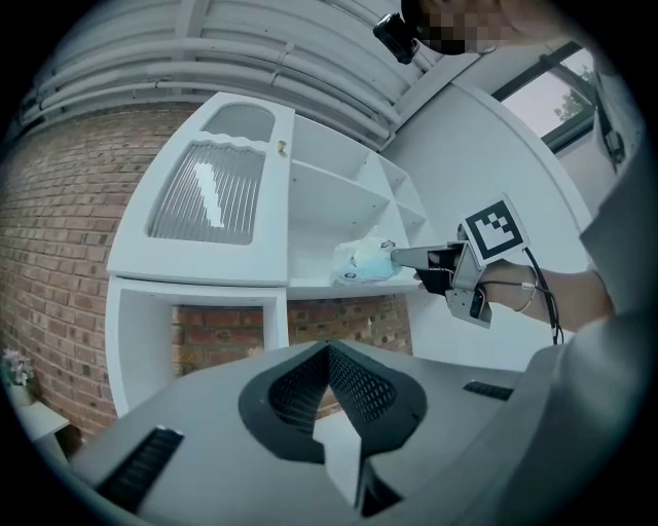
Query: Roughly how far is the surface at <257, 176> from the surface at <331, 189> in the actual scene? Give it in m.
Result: about 0.247m
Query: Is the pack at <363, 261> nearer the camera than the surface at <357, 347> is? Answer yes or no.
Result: no
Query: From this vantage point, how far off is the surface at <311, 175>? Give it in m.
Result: about 0.402m
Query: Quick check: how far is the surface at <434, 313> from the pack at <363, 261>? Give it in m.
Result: about 0.629m
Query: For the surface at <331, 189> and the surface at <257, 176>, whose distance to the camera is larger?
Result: the surface at <331, 189>
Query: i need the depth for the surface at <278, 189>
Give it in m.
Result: about 0.287m
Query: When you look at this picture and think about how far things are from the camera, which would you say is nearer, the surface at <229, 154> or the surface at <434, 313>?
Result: the surface at <229, 154>
